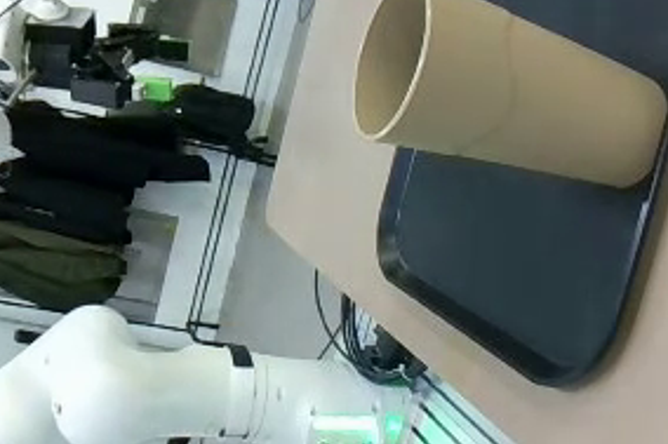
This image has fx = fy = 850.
Input: To bring the cup at pixel (457, 76) to the middle of the view, should the viewport pan right or left? Format: JSON
Output: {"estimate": "right"}
Input: Where would you grab the tray at pixel (520, 257), its left or right side, to pull it in toward the middle of the image? Format: JSON
Output: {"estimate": "left"}
